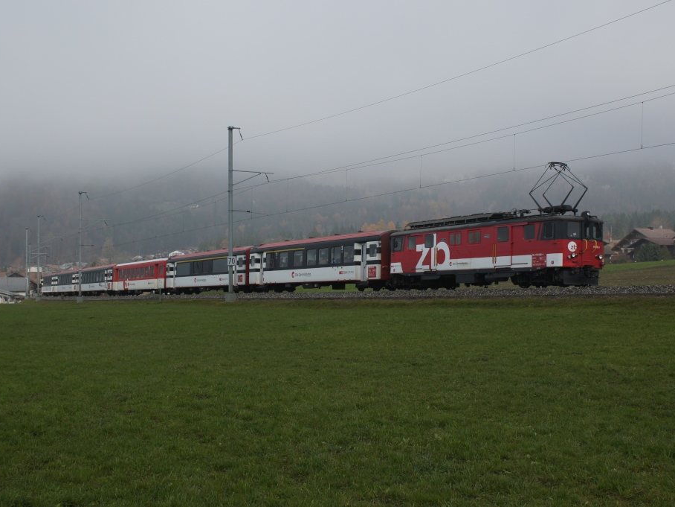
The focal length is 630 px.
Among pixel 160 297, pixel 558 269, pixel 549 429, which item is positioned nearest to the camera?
pixel 549 429

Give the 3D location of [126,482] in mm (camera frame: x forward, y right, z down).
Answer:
(8147, -2762, 2991)

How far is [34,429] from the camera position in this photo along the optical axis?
10.5 meters

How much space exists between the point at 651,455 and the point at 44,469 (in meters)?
8.30

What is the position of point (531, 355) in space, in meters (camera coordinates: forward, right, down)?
(15.89, 4.93, 2.59)

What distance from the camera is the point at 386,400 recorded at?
12.0 metres

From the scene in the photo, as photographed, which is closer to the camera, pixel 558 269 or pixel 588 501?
pixel 588 501

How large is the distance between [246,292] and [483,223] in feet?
95.4

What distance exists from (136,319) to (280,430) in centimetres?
2382

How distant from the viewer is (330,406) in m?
11.7

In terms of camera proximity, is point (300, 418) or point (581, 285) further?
point (581, 285)

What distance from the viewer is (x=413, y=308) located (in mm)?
29897

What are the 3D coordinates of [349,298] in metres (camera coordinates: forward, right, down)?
(36.79, 0.68, 2.63)

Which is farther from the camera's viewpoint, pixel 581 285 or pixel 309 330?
pixel 581 285

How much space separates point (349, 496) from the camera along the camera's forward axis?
7.54 m

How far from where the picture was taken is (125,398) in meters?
12.7

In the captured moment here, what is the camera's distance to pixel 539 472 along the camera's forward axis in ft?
26.6

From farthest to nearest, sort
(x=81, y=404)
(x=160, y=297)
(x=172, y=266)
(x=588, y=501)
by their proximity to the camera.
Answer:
(x=172, y=266)
(x=160, y=297)
(x=81, y=404)
(x=588, y=501)

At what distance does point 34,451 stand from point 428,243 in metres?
30.7

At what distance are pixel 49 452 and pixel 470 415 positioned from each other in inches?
267

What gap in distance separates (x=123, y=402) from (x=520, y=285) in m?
26.2

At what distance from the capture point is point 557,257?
103 feet

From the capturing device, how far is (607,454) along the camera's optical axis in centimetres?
862
